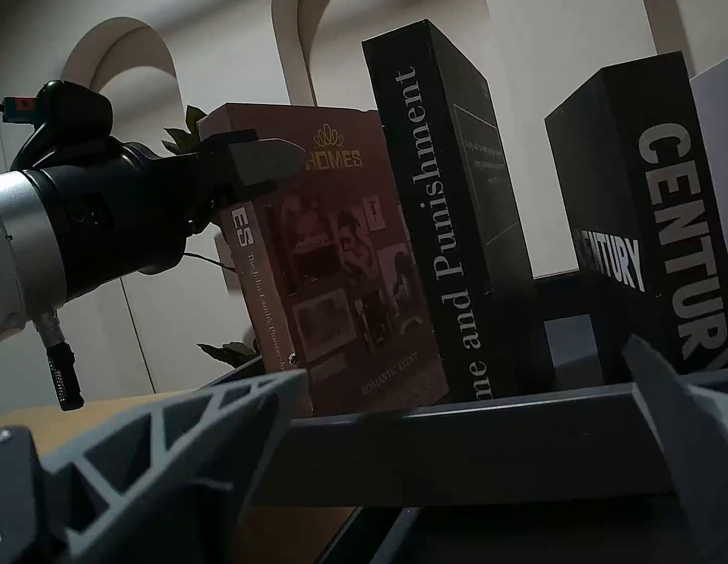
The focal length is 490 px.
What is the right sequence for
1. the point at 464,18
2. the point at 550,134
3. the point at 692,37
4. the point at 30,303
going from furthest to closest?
the point at 464,18, the point at 692,37, the point at 550,134, the point at 30,303

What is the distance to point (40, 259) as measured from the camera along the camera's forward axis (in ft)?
0.776

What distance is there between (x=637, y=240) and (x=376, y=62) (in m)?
0.172

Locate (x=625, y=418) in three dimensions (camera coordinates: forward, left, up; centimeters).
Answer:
(22.4, -12.6, -7.0)

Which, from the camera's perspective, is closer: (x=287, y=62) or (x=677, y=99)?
(x=677, y=99)

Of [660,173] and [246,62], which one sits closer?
[660,173]

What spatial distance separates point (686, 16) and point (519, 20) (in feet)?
2.011

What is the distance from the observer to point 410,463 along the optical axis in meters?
0.287

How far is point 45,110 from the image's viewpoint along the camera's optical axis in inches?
10.32

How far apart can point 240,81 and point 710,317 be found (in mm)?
1978

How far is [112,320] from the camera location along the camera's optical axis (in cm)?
252.1

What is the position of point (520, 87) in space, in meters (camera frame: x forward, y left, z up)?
(1.506, -0.497, 0.639)

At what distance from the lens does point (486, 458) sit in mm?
264

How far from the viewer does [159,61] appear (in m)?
2.273

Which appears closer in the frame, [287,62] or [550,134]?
[550,134]

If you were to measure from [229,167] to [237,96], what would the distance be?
1.825 meters

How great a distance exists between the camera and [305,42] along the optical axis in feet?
6.518

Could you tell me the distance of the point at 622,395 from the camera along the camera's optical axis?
0.222 metres

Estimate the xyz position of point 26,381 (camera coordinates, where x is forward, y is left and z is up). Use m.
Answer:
(2.448, 1.663, -0.495)

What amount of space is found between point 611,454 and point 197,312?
2.384m

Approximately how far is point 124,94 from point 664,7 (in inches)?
94.63

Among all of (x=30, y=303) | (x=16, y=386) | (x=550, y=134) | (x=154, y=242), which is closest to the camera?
(x=30, y=303)

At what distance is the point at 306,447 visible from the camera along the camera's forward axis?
1.044ft
